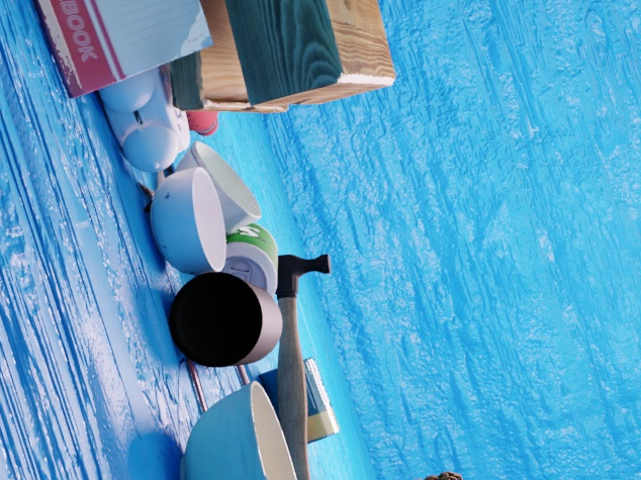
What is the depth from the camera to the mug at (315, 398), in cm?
128.0
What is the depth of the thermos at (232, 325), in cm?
93.0
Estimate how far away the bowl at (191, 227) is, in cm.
91.1
